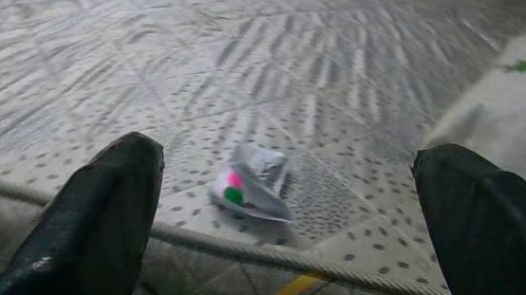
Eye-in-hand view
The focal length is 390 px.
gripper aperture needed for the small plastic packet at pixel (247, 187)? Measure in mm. about 60mm
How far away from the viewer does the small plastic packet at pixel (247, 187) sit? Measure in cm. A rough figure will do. about 31cm
